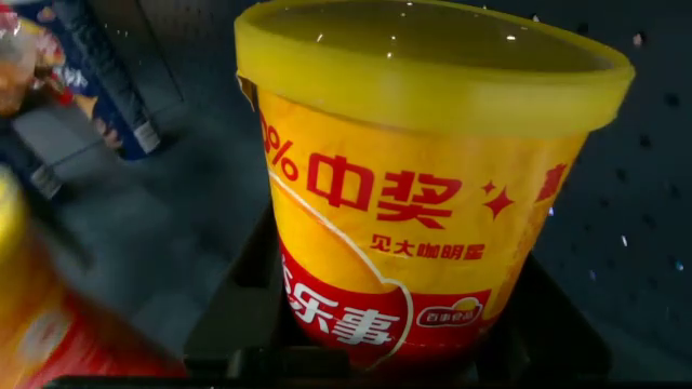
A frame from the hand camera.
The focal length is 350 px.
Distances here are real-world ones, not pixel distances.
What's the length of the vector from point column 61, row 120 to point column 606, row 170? Close to 28.0 inches.
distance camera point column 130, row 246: Close to 14.4 inches.
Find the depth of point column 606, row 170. It's roughly 8.5 inches from the lens.
